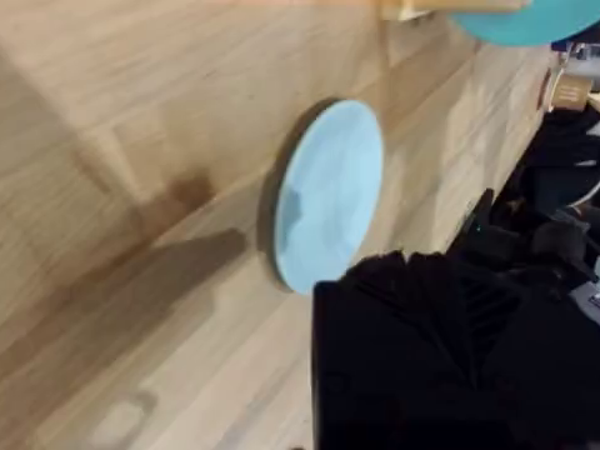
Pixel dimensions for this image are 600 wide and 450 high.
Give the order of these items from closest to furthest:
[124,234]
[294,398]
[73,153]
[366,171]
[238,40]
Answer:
1. [73,153]
2. [124,234]
3. [238,40]
4. [366,171]
5. [294,398]

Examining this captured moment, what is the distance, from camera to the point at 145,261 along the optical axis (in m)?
0.169

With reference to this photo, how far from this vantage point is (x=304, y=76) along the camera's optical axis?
0.222 metres

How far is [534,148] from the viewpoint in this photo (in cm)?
155.4

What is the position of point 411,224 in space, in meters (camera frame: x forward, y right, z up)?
(0.425, 0.105, 0.000)

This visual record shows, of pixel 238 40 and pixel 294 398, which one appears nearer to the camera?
pixel 238 40

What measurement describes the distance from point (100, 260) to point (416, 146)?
28.9cm

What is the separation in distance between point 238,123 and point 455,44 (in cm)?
27.6

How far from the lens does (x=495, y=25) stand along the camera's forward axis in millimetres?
273

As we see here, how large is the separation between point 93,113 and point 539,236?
0.572 meters

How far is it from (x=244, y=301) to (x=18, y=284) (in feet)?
0.376

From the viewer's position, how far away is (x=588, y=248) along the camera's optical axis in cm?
55.8

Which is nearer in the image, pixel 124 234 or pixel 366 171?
pixel 124 234

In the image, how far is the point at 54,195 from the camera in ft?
0.439

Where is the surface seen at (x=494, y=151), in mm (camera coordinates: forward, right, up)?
(642, 274, 103)

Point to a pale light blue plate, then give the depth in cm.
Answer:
(329,194), 26.4 cm

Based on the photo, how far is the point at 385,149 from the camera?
0.325 metres

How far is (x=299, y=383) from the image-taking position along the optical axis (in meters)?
0.316
